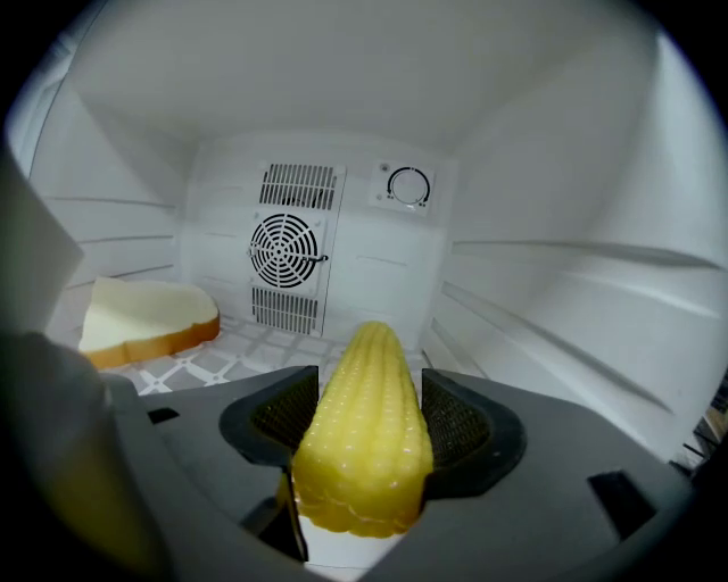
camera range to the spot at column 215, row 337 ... 13.2cm
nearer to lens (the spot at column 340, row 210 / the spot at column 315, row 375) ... the spot at column 315, row 375
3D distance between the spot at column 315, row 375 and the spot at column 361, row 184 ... 17.3cm
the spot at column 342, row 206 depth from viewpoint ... 16.7cm
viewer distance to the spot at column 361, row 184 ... 16.2cm
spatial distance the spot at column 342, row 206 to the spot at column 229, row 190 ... 15.0cm
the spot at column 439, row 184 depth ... 15.6cm
